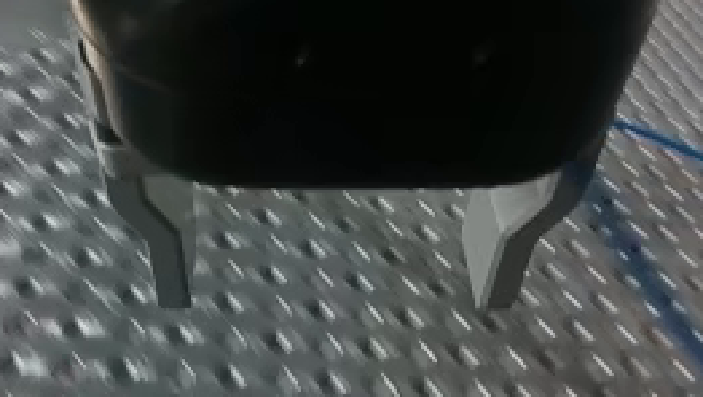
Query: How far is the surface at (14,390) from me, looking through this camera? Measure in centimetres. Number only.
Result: 19.3
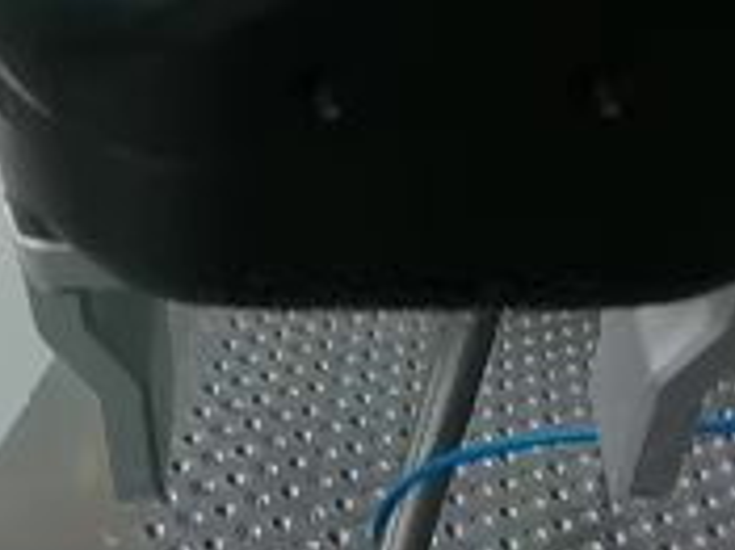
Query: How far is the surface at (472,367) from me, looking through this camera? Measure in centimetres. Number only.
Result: 27.0
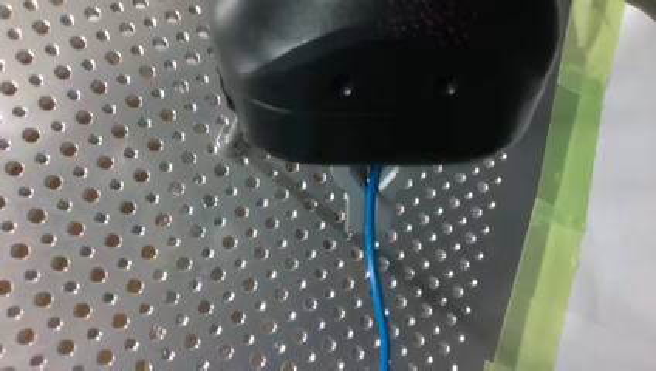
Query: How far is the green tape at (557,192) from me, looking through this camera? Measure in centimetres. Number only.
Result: 37.1
